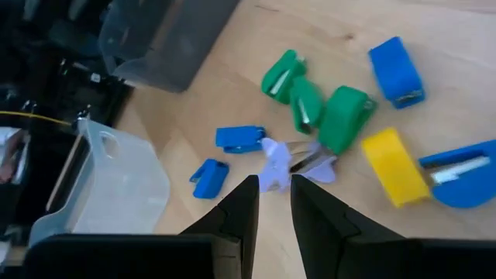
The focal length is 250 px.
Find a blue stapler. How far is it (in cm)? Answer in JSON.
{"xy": [397, 74], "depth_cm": 13.0}
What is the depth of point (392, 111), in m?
0.147
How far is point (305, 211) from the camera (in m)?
0.083
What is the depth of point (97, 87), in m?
0.427
